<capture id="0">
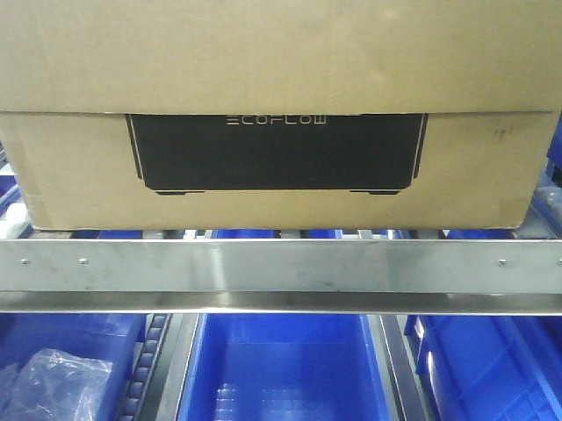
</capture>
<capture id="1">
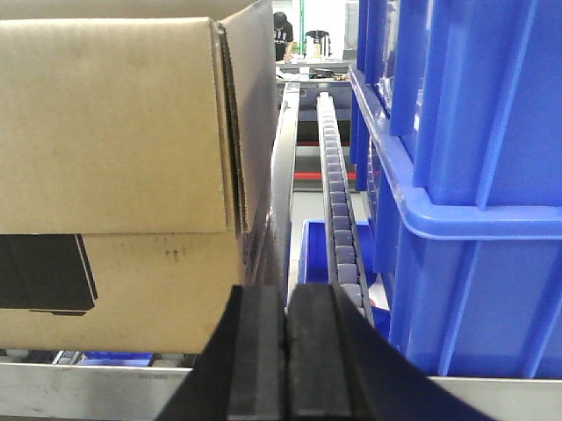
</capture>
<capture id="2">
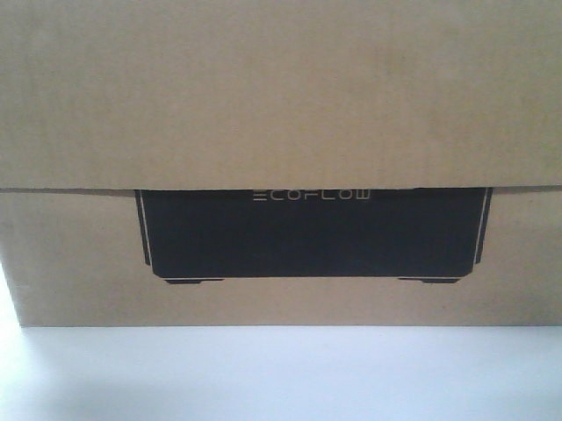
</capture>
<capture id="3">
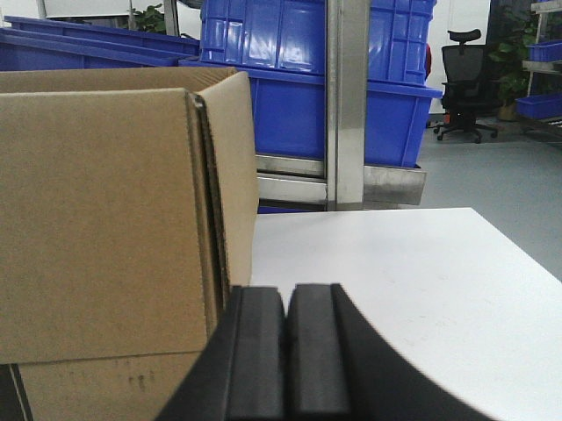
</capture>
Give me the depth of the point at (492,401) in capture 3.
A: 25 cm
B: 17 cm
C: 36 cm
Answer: C
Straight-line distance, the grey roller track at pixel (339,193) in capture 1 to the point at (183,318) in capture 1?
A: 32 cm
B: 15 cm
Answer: A
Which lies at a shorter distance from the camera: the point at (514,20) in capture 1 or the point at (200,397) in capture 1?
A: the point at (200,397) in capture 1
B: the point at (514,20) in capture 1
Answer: A
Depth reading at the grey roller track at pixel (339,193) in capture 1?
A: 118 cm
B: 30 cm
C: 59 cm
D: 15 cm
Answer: C
